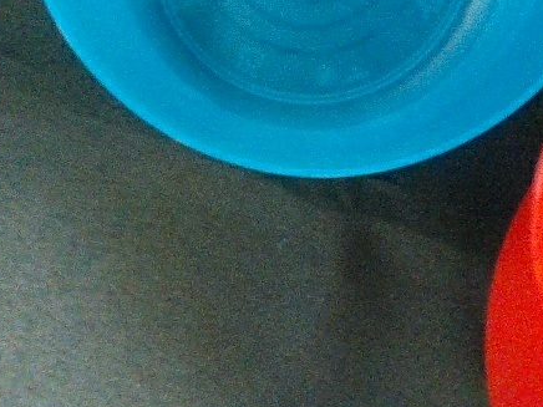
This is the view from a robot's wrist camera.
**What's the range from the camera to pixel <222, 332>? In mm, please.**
Approximately 196 mm

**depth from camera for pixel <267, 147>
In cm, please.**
Approximately 16.0 cm

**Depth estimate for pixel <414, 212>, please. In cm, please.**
Approximately 19.5 cm

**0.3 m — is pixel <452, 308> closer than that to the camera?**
Yes

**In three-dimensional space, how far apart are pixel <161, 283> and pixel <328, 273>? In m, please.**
Approximately 0.043 m

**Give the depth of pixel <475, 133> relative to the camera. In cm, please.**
Approximately 14.8 cm

